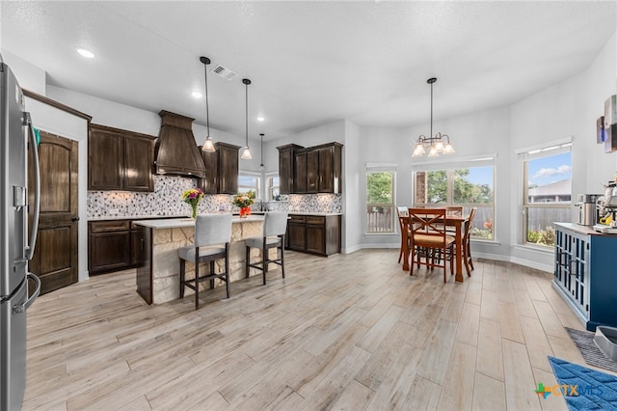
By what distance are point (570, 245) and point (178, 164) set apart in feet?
20.4

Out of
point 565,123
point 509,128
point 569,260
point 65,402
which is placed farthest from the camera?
point 509,128

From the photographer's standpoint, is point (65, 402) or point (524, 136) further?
point (524, 136)

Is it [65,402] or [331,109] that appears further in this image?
[331,109]

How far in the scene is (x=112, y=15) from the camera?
232cm

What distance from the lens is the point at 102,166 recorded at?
3920 mm

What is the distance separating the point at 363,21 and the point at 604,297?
3528mm

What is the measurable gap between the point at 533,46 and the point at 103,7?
15.6 ft

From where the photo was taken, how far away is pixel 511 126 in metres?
4.45

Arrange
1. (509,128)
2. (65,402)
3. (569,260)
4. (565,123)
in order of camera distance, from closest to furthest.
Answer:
1. (65,402)
2. (569,260)
3. (565,123)
4. (509,128)

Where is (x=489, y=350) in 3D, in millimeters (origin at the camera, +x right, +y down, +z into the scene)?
(1444, 1159, 1824)

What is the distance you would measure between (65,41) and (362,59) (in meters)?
3.60

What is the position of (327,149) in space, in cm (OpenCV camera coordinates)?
(44, -131, 530)

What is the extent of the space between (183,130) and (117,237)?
8.12 feet

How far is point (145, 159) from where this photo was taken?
4.40m

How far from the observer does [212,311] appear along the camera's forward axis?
2.50m

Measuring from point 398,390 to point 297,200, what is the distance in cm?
512

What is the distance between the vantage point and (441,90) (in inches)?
152

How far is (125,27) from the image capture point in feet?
8.11

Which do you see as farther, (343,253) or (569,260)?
(343,253)

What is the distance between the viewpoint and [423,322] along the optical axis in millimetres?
2252

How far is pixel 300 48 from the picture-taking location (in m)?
2.82

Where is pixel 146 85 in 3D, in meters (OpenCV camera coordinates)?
(-2.64, -1.95, 3.71)
